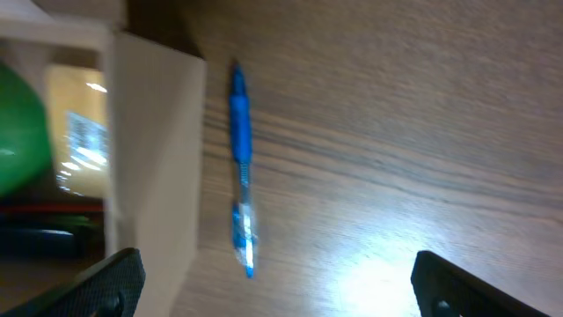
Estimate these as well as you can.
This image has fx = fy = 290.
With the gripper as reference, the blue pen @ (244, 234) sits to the left.
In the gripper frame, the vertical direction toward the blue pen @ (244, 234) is down.
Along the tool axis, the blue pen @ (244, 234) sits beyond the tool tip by 8.9 cm.
